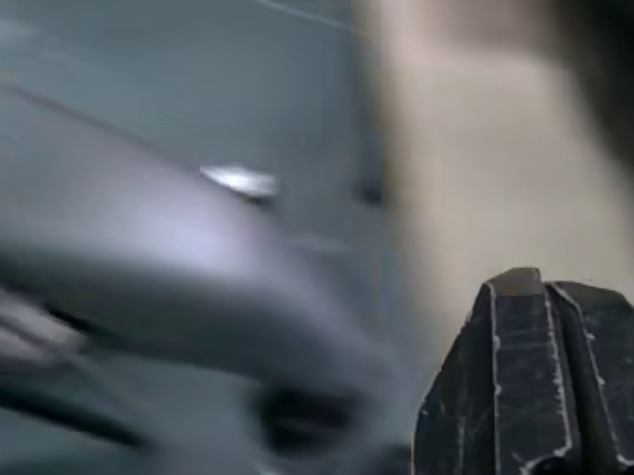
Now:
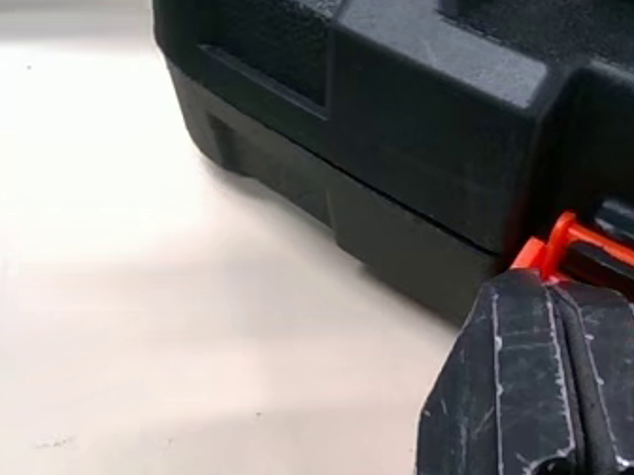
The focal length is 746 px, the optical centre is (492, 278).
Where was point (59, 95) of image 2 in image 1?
out of view
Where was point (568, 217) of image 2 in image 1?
moved
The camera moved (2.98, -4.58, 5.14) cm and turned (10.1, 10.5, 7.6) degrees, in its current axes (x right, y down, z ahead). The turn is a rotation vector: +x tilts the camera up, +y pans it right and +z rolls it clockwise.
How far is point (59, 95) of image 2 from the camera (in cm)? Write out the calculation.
Match in image 1: out of view, so can't triangulate
Depth by eye ≈ 18.7 cm
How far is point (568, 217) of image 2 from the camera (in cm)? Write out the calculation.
Match in image 1: it moved, so can't triangulate
Depth by eye ≈ 11.8 cm
